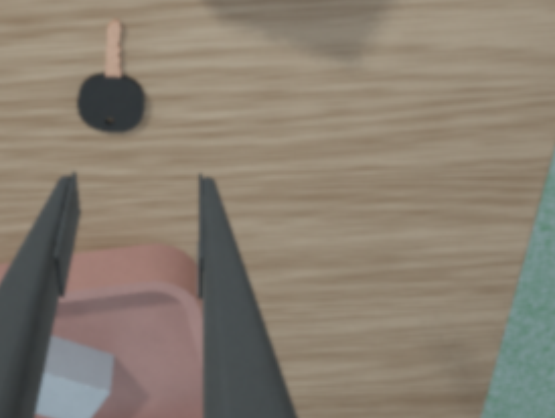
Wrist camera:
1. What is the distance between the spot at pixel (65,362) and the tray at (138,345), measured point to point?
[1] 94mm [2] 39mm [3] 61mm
[2]
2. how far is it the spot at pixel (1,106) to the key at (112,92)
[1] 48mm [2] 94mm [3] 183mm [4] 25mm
[1]
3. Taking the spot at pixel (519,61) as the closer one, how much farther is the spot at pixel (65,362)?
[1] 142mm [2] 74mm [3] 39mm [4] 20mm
[2]
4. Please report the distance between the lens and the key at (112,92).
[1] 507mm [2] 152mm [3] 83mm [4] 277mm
[4]
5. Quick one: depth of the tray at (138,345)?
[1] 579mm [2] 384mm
[2]
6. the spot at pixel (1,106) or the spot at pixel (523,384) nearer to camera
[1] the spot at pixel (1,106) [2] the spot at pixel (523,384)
[1]
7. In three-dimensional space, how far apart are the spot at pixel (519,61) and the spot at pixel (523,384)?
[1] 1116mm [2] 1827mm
[2]
